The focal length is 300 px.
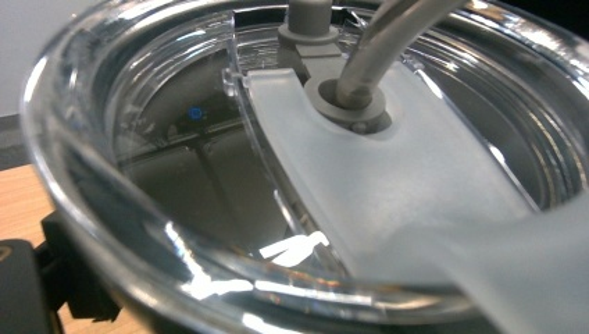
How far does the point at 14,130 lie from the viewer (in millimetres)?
1434

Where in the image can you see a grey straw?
(375,63)

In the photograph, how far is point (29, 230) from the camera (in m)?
0.31

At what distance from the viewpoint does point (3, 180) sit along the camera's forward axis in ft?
1.19

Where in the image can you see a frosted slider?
(389, 181)

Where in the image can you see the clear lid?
[209,173]
